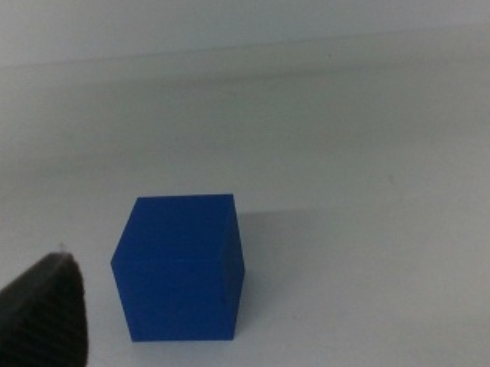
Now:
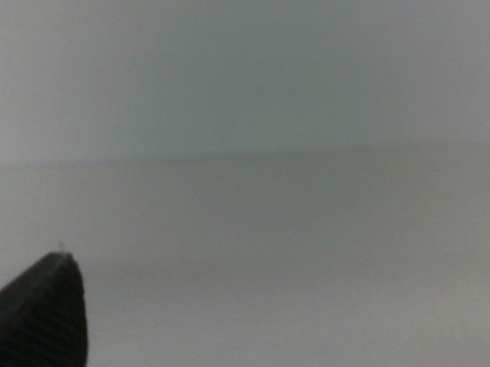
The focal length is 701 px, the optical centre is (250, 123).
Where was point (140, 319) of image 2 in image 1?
[62, 193]
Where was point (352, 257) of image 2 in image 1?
[279, 129]
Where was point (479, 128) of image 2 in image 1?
[406, 15]
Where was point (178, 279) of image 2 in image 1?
[102, 158]
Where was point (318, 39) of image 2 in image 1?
out of view
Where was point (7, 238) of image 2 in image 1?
out of view
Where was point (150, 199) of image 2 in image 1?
[74, 95]
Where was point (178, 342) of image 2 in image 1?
[101, 209]
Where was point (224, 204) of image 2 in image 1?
[151, 95]
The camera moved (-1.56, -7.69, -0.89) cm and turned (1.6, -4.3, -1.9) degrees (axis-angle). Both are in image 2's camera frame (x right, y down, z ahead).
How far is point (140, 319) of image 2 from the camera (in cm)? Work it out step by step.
In image 1: (62, 193)
Lens distortion: small
Without the rotation = (62, 193) rotated by (-1.6, 4.3, 1.9) degrees = (114, 206)
Disparity in y = 206 − 319 = -113 px
Pixels from centre = 206 − 123 = 83 px
Depth = (focal length × move down − pixels from centre × move ahead) ÷ disparity = (701 × (-7.69) − 83 × (-0.89)) ÷ (-113) = (-5390.69 − (-73.87)) ÷ (-113) = -5316.82 ÷ (-113) = 47.1 cm
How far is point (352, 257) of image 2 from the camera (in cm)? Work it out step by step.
In image 1: (279, 129)
Lens distortion: small
Without the rotation = (279, 129) rotated by (-1.6, 4.3, 1.9) degrees = (331, 151)
Disparity in y = 151 − 257 = -106 px
Pixels from centre = 151 − 123 = 28 px
Depth = (focal length × move down − pixels from centre × move ahead) ÷ disparity = (701 × (-7.69) − 28 × (-0.89)) ÷ (-106) = (-5390.69 − (-24.92)) ÷ (-106) = -5365.77 ÷ (-106) = 50.6 cm
